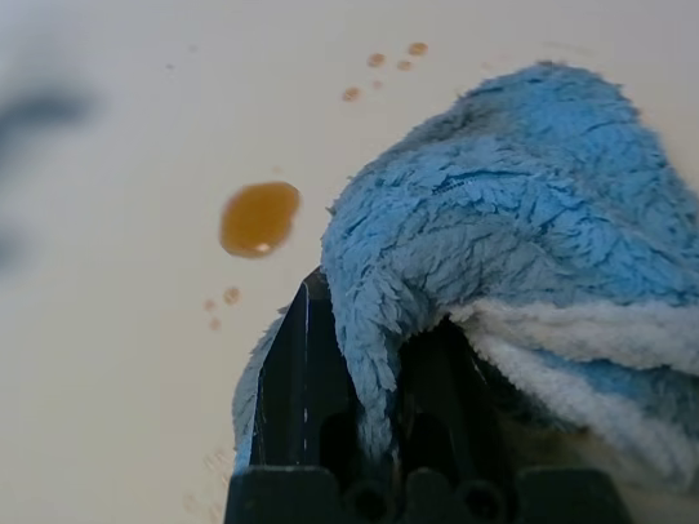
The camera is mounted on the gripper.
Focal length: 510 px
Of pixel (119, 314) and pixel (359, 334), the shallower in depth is pixel (359, 334).
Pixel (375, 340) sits 9 cm from the camera.
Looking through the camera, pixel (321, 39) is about 20 cm away.
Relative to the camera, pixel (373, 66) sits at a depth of 18 cm.
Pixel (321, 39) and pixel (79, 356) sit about 15 cm from each other.
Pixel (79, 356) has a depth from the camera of 18 cm.
